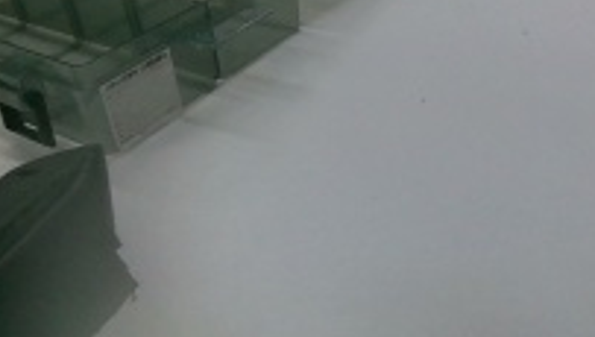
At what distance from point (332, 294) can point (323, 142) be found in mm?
76

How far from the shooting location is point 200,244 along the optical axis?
212 millimetres

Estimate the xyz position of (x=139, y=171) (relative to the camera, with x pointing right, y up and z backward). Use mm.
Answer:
(-58, -1, -247)

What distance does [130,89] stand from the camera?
0.247 m

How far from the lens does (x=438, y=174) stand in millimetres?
224

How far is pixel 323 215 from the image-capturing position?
0.214 meters

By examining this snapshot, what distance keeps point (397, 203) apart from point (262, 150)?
6.1 cm

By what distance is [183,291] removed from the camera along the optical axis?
197mm

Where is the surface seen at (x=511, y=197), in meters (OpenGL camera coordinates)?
(0.072, -0.010, -0.209)

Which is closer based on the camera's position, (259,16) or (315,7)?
(259,16)

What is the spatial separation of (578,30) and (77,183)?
0.279 meters

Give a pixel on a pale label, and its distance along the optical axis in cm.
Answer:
[142, 101], 25.5 cm

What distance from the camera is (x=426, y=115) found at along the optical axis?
255mm

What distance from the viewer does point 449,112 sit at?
254 millimetres

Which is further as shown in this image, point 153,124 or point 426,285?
point 153,124

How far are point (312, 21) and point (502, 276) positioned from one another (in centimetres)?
19.4

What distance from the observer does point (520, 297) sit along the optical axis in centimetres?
17.7

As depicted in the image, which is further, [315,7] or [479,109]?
[315,7]
